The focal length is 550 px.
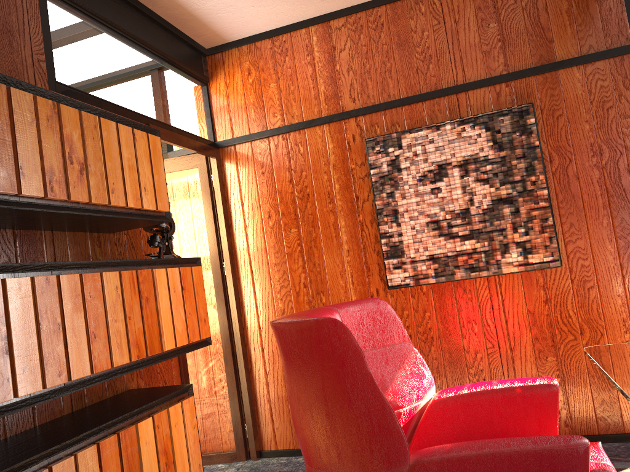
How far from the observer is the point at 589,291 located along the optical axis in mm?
2802

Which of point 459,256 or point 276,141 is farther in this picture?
point 276,141

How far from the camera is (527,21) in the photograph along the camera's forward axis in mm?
2921

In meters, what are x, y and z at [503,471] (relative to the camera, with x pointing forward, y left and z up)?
(1.08, -0.37, -0.47)

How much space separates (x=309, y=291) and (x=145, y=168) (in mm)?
1439

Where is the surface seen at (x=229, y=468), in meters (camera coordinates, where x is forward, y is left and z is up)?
(3.22, 0.51, -1.37)

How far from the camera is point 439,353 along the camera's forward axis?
3.02 m

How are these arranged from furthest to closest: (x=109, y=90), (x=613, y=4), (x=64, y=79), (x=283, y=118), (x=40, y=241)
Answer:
(x=283, y=118)
(x=613, y=4)
(x=109, y=90)
(x=64, y=79)
(x=40, y=241)

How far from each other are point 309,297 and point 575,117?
5.74 ft

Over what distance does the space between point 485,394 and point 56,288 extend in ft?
4.21

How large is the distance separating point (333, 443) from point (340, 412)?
86 mm

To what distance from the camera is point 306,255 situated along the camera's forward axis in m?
3.27

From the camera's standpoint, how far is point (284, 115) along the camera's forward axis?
3.33 meters

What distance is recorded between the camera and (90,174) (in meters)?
1.80

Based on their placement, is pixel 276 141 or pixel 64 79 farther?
pixel 276 141

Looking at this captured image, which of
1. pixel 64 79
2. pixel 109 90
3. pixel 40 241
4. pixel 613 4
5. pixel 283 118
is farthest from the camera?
pixel 283 118

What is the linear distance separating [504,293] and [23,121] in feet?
7.83

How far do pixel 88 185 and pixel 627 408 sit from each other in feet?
8.87

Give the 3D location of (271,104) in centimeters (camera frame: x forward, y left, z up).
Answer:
(336, 27, 81)

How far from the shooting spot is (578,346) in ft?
9.22

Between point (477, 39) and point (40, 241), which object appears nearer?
point (40, 241)

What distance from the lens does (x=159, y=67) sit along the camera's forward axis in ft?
9.79

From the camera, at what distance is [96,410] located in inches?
76.1
